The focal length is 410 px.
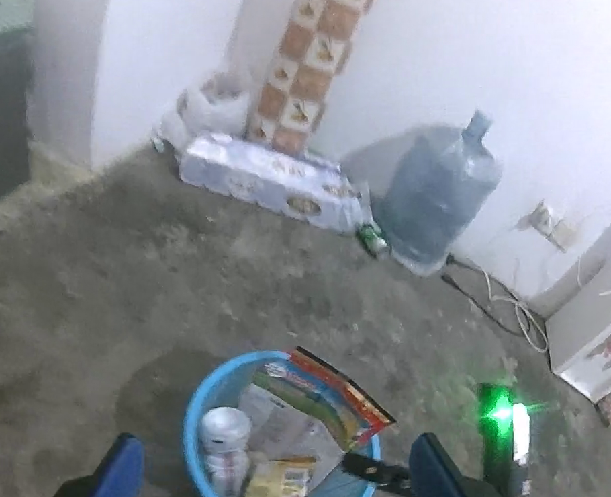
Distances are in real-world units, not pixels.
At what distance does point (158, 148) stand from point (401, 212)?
763 mm

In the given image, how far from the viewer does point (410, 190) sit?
1163mm

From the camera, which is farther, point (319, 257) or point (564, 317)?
point (564, 317)

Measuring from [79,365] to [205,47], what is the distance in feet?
3.363

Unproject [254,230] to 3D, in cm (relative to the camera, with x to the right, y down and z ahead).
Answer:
(-13.3, -4.9, 108.8)

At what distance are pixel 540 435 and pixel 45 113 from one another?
5.323ft

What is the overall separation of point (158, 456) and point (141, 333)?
250 millimetres

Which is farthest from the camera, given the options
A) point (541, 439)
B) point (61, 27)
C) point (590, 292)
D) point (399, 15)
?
point (590, 292)

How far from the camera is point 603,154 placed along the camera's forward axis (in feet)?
3.386

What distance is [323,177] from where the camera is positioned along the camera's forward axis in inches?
47.52

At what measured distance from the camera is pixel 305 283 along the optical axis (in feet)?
3.306

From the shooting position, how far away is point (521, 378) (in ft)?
3.518

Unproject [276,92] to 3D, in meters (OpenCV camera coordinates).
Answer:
(-0.073, -0.452, 1.136)

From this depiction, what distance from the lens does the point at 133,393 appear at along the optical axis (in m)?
0.648

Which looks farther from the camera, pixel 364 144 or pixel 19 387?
pixel 364 144

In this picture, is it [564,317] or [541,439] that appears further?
[564,317]

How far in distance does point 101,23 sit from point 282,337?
0.834 metres

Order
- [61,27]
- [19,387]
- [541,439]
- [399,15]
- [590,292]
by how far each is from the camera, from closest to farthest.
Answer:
[19,387]
[61,27]
[541,439]
[399,15]
[590,292]

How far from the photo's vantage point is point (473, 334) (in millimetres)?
1124

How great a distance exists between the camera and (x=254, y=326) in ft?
2.813

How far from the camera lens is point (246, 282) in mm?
941

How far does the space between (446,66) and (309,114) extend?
1.404 ft

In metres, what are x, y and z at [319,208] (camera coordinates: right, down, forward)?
(0.039, -0.113, 1.154)
